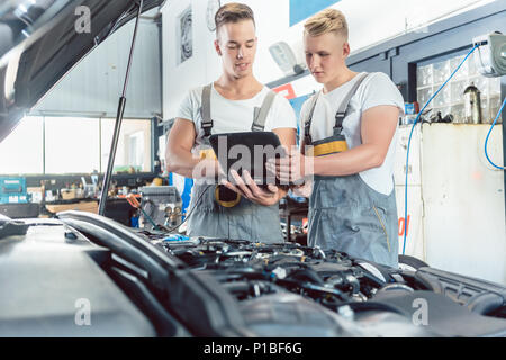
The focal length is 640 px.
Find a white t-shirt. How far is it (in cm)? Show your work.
Location: (352, 122)
Edges: (342, 84), (388, 194)
Size in pixels = sqrt((388 - 342)**2 + (194 - 84)**2) = 119 px
True size ~ 43.5 cm
Depth = focal length * true size / size in pixels = 640 * 43.5 / 119 = 233.9 cm
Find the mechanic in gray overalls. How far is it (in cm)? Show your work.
Location: (346, 149)
Edges: (331, 9), (360, 257)
Size in pixels = sqrt((360 - 331)**2 + (257 - 9)**2) = 250 px
True size ~ 91.7 cm
Depth = focal length * true size / size in pixels = 640 * 91.7 / 250 = 234.8 cm
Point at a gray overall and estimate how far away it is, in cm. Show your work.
Location: (350, 207)
Edges: (314, 97), (375, 261)
Size in pixels = sqrt((375 - 314)**2 + (261 - 97)**2) = 175 px
True size ~ 64.2 cm
Depth = focal length * true size / size in pixels = 640 * 64.2 / 175 = 234.8 cm
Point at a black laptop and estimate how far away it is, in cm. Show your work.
Location: (247, 153)
Edges: (210, 144), (283, 155)
Size in pixels = sqrt((283 - 210)**2 + (155 - 144)**2) = 74 px
True size ~ 24.4 cm
Depth = focal length * true size / size in pixels = 640 * 24.4 / 74 = 211.0 cm
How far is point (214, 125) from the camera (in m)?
2.363
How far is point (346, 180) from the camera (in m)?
2.362
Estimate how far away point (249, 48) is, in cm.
229.3
